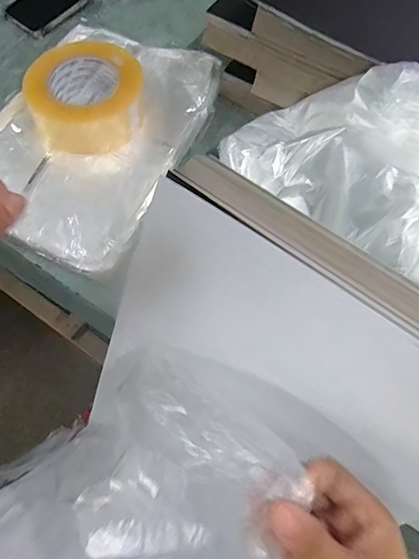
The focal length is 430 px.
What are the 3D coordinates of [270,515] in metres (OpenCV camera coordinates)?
(0.032, 0.125, 0.241)

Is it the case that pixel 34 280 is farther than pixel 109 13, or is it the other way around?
pixel 34 280

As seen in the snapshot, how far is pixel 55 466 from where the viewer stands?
41.6 centimetres

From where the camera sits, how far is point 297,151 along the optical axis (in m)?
0.43

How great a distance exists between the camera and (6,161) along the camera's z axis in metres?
0.46

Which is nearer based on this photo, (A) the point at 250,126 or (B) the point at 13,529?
(B) the point at 13,529

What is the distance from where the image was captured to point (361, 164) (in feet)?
1.26

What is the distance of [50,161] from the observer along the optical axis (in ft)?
1.57

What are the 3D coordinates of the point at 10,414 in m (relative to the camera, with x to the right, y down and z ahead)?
(-0.574, 0.386, 1.226)

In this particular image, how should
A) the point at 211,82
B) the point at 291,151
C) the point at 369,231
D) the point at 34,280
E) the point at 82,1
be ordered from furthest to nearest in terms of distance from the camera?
1. the point at 34,280
2. the point at 82,1
3. the point at 211,82
4. the point at 291,151
5. the point at 369,231

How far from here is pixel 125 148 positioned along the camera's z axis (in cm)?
49.4

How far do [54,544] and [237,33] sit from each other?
1.720ft

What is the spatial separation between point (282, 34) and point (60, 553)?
21.30 inches

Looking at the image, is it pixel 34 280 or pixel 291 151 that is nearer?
pixel 291 151

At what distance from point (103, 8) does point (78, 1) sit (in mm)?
39

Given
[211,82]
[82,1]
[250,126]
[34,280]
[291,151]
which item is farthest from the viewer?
[34,280]

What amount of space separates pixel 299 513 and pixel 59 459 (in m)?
0.27

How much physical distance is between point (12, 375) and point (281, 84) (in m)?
1.12

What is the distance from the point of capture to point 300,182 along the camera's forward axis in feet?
1.41

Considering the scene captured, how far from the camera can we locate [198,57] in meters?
0.54

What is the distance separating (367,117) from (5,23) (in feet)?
1.77

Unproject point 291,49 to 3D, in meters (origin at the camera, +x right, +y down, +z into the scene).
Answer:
(0.093, -0.264, 0.486)

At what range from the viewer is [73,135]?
19.21 inches
